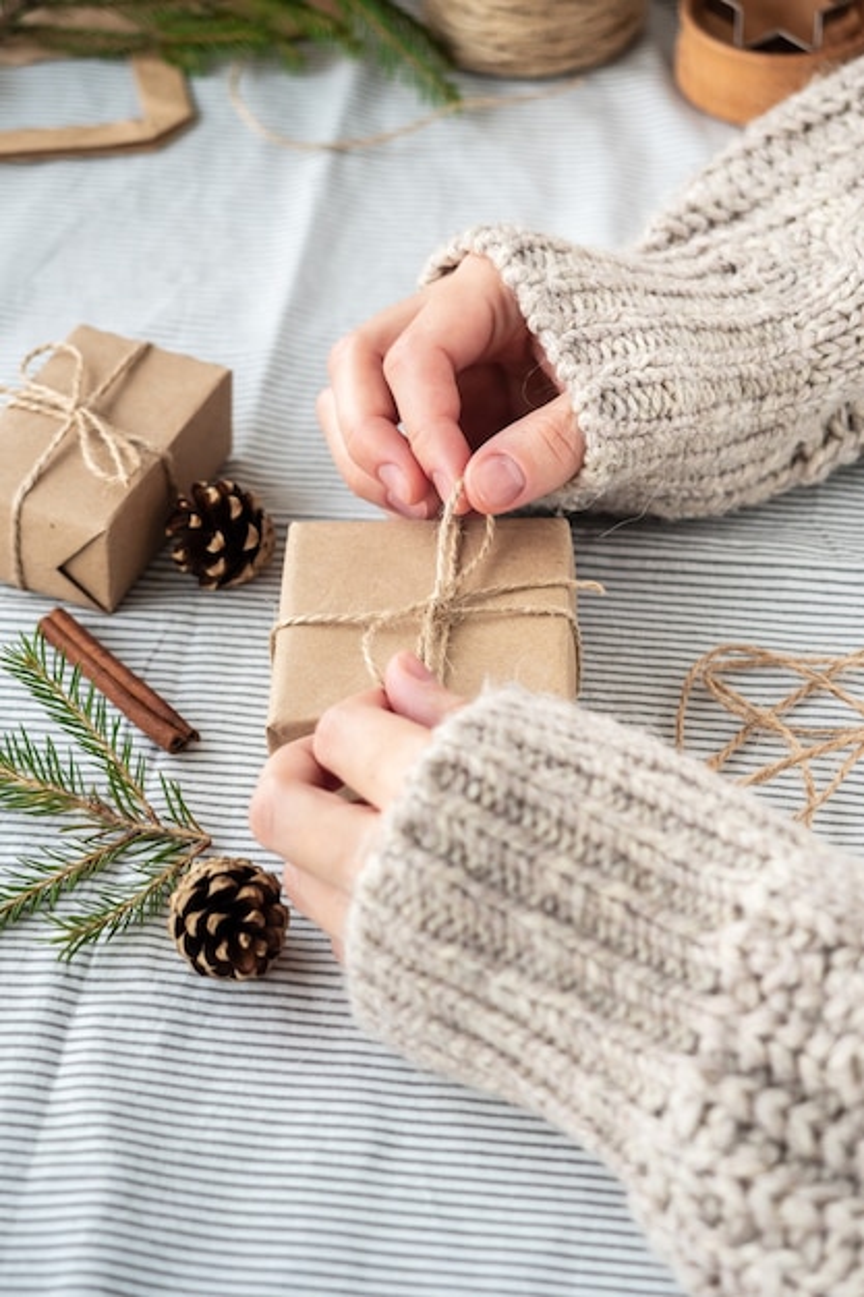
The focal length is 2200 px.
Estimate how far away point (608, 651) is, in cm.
71.3
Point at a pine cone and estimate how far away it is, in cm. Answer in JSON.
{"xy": [228, 918], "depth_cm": 62.5}
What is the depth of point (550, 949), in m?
0.578
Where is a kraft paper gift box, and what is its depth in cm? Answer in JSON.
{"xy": [392, 606], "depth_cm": 66.0}
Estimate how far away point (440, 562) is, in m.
0.664
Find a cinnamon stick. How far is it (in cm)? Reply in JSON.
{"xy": [117, 682], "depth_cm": 70.5}
